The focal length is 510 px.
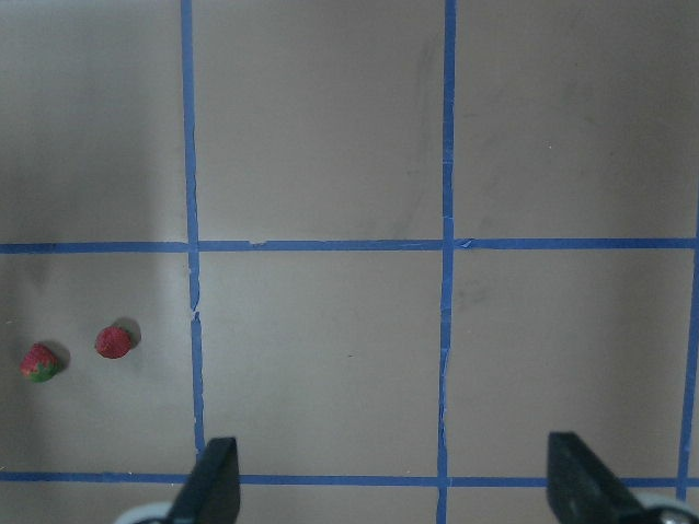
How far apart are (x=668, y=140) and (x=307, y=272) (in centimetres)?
35.6

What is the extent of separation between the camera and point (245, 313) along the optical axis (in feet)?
1.623

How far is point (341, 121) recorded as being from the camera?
47.2 cm

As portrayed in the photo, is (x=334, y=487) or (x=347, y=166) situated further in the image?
(x=334, y=487)

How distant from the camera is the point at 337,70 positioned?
0.467 m

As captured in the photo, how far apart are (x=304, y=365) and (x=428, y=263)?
158 mm

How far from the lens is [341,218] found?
482 millimetres

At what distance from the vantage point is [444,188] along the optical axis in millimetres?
476

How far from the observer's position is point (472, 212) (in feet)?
1.566

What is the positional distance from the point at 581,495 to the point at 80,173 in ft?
1.637

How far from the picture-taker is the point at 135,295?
49.6cm

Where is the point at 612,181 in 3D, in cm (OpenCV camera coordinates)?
(24.4, -7.5, 46.9)

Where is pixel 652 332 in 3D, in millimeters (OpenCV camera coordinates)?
(289, 67, 483)

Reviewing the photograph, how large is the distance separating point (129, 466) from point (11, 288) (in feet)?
0.700

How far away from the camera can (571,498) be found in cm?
12.9

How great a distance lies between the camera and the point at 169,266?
49.2 cm

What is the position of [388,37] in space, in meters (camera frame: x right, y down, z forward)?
(0.035, -0.204, 0.463)

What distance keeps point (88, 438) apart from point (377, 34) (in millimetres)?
485

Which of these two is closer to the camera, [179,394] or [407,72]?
[407,72]

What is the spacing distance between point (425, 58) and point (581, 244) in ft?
0.739
